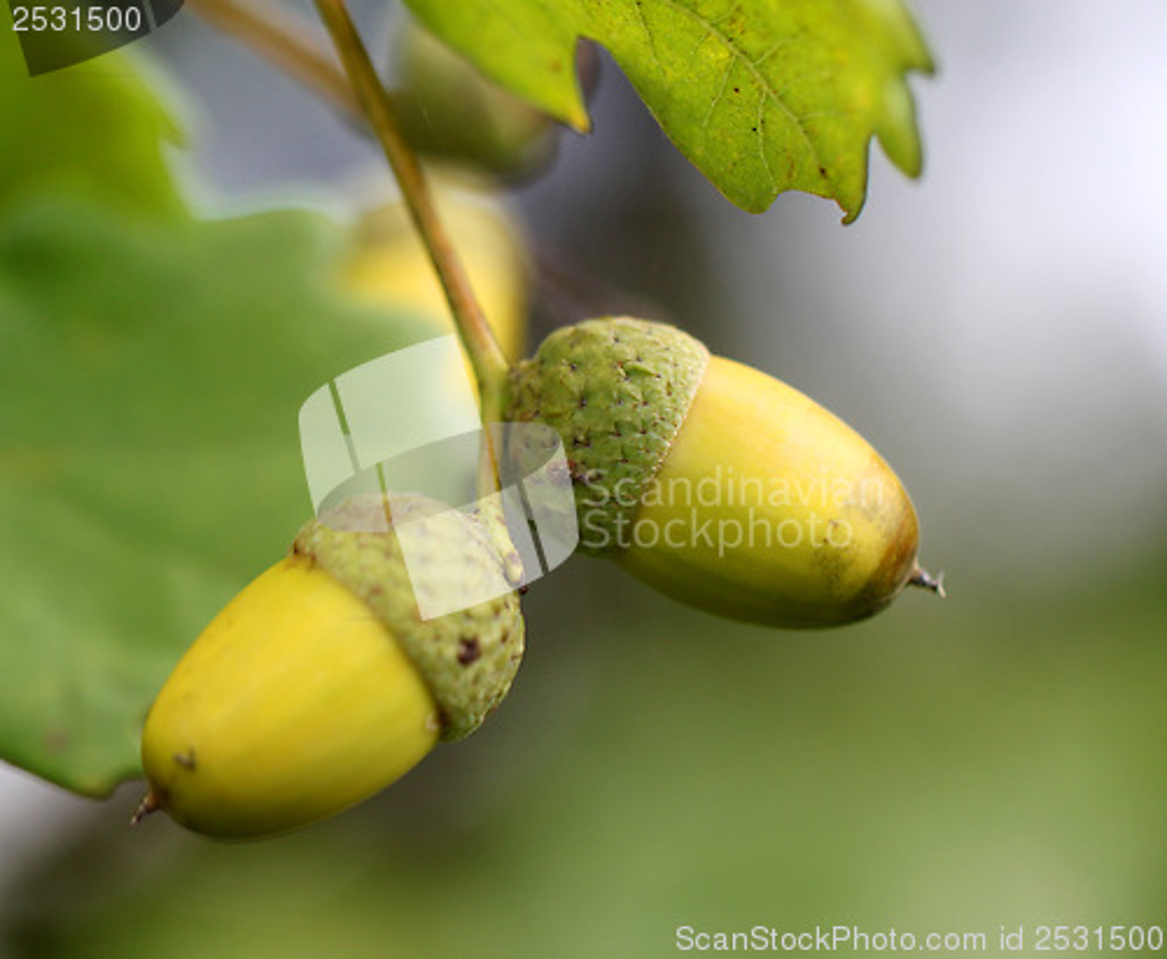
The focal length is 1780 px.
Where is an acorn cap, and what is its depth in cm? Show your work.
Location: (390, 598)
Endpoints: (348, 500), (505, 694)
Span in pixels = sqrt((505 - 348)**2 + (694 - 500)**2) = 250 px
Actual span ~ 1.6 cm
Distance = focal length * actual span / span in pixels = 1780 * 1.6 / 250 = 11.4 cm
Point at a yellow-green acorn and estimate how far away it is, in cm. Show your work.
Location: (717, 477)
Endpoints: (526, 360), (937, 589)
Span in pixels = sqrt((937 - 526)**2 + (589 - 360)**2) = 470 px
Actual span ~ 3.2 cm
Distance = focal length * actual span / span in pixels = 1780 * 3.2 / 470 = 12.1 cm
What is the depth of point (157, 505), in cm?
13.3
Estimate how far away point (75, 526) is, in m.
0.13
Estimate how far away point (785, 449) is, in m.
0.12
